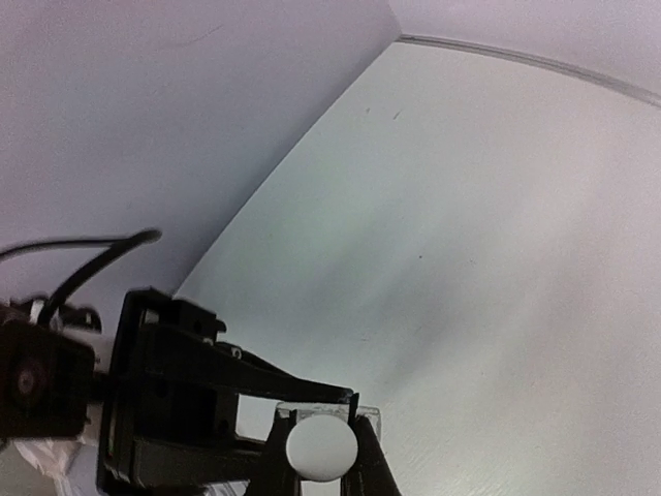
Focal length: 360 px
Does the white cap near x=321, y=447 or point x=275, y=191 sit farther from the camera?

Point x=275, y=191.

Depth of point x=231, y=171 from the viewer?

~61.4 cm.

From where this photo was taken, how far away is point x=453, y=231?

~41.0 cm.

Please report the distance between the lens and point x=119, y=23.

~37.7 cm.

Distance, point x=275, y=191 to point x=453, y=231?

~32.0 cm.

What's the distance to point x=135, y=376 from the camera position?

~12.6 cm.

